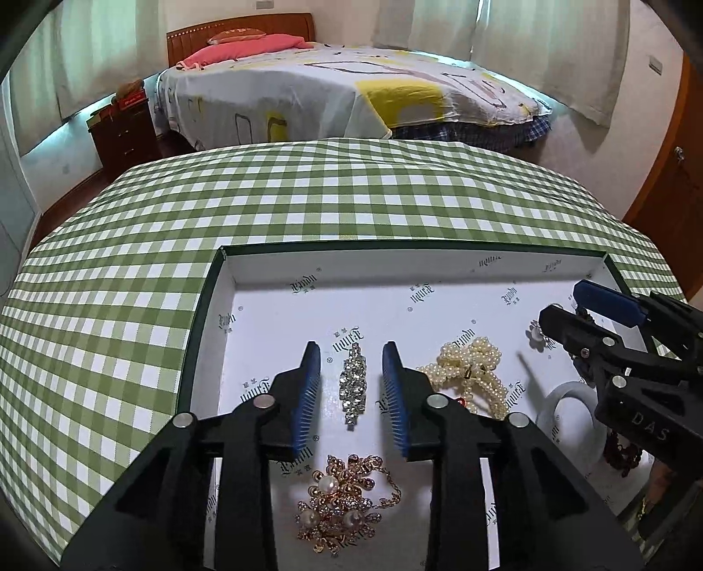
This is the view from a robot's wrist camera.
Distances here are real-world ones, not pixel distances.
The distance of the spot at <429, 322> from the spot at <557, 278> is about 139 millimetres.
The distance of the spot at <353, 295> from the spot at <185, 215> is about 181 millimetres.
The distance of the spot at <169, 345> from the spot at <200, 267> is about 65 millimetres.
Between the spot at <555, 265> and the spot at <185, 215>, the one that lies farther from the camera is the spot at <185, 215>.
